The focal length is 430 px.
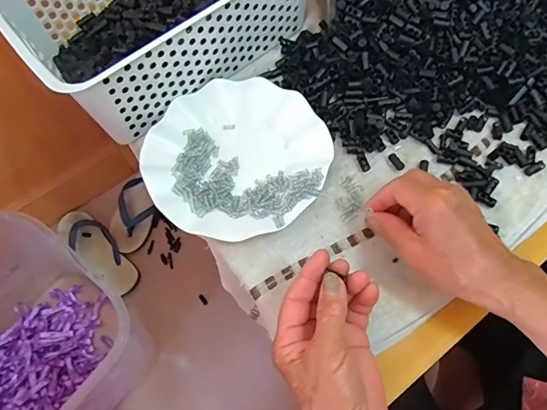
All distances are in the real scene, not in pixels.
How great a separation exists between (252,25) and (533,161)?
318mm

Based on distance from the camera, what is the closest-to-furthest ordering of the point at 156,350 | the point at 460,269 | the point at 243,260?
the point at 460,269
the point at 243,260
the point at 156,350

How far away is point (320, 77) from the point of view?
1.524 ft

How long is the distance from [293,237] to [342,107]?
0.160m

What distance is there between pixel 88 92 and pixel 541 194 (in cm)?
43.6

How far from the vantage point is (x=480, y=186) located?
0.419 meters

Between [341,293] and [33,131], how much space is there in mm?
659

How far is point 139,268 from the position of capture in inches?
35.95

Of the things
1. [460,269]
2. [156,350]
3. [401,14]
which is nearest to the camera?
[460,269]

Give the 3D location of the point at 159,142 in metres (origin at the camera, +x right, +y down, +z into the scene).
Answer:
(-0.119, -0.065, 0.449)

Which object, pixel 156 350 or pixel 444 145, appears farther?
pixel 156 350

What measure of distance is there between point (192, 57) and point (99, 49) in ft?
0.397

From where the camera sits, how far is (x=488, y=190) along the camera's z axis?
0.416 meters

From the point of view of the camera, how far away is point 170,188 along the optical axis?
427 millimetres

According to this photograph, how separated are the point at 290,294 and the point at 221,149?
0.611 ft

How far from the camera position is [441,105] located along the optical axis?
1.463ft

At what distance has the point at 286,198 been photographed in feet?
1.347

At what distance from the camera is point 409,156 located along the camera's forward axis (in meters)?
0.446

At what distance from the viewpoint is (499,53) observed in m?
0.456

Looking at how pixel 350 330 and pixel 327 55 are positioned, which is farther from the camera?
pixel 327 55

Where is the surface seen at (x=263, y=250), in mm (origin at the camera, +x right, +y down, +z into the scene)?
(-9, 44, 411)

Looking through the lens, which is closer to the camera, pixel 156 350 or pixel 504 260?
pixel 504 260

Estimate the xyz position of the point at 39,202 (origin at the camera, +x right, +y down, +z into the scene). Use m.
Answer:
(-0.478, -0.006, 0.880)
